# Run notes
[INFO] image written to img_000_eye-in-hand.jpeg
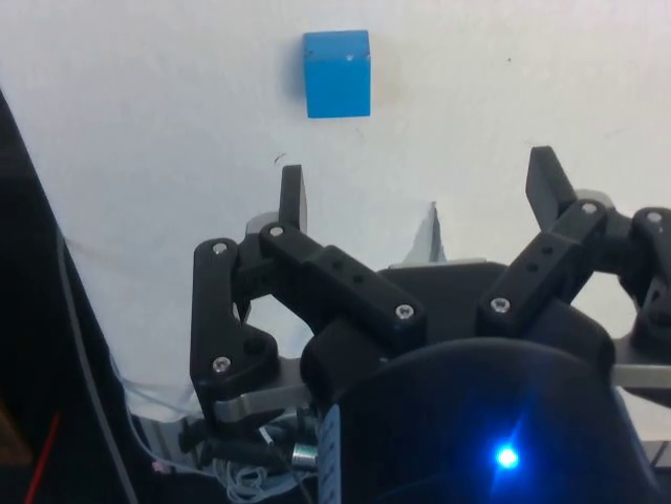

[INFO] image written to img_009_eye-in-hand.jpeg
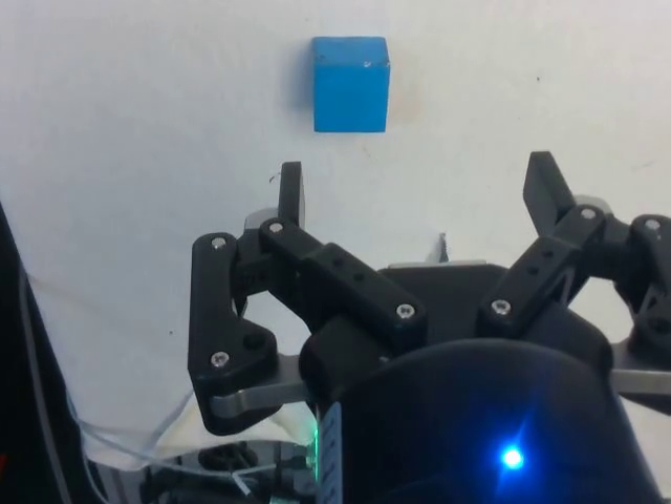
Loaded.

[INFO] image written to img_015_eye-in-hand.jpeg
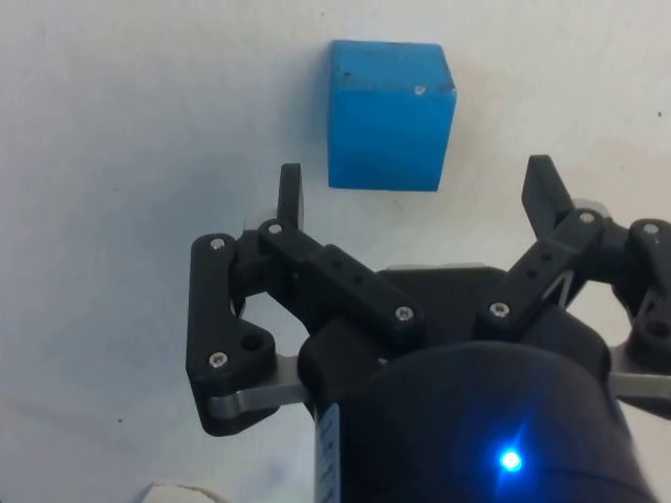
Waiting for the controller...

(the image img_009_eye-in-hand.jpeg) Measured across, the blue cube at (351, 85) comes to 5.1cm.
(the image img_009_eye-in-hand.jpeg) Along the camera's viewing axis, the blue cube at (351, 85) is 42.4cm out.
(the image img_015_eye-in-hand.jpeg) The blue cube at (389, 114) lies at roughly 26.4cm from the camera.
